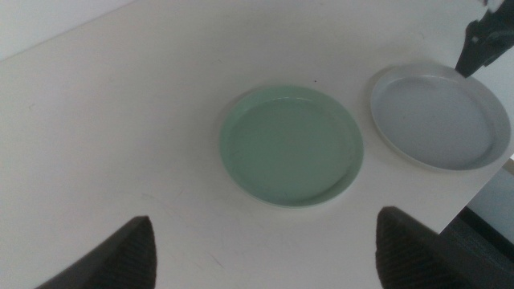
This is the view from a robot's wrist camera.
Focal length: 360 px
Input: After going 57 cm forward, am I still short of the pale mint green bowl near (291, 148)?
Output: No.
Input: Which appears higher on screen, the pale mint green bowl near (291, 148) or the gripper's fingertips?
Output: The pale mint green bowl near (291, 148).
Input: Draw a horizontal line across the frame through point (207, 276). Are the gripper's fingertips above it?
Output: Yes.
